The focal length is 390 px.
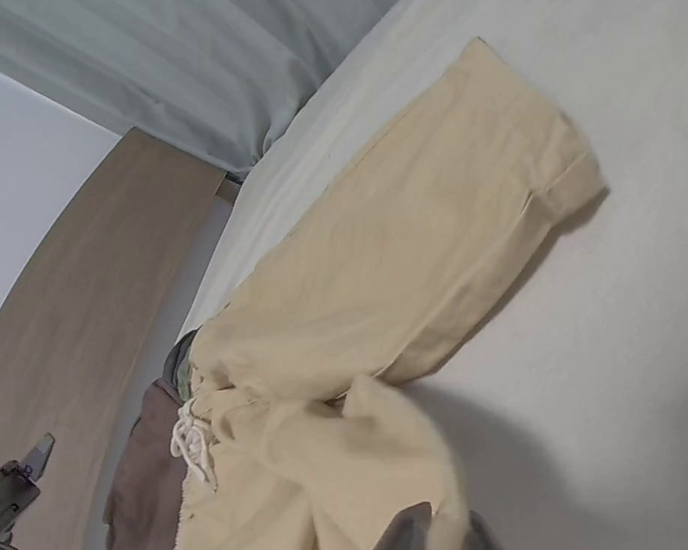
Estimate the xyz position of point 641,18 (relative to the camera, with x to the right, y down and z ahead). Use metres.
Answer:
(0.136, -0.132, 0.135)

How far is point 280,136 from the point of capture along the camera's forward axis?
4.299 feet

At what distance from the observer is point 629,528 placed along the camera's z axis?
67 mm

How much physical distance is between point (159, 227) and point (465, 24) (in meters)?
1.129

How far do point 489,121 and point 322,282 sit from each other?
0.164m

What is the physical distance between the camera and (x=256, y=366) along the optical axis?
0.833ft

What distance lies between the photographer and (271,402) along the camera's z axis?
0.817 ft

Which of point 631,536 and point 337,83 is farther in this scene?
point 337,83

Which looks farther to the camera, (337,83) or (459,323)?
(337,83)

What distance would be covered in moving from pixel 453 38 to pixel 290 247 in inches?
10.53

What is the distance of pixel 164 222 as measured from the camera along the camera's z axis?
4.063 feet

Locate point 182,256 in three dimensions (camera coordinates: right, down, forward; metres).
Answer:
(-0.506, -0.060, 1.213)

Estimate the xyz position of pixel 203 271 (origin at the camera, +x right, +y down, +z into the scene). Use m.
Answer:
(-0.444, -0.014, 1.232)

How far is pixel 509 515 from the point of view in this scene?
0.326 feet

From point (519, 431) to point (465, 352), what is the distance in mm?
44

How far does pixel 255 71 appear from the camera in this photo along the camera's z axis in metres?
1.164

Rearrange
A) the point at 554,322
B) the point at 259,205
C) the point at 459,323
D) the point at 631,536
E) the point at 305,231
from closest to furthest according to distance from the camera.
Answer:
1. the point at 631,536
2. the point at 554,322
3. the point at 459,323
4. the point at 305,231
5. the point at 259,205

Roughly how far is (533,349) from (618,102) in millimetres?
110

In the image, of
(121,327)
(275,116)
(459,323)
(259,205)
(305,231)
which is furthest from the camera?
(275,116)

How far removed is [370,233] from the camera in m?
0.260

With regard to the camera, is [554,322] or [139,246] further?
[139,246]

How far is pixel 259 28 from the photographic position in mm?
1040

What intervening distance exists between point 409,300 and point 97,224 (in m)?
1.234
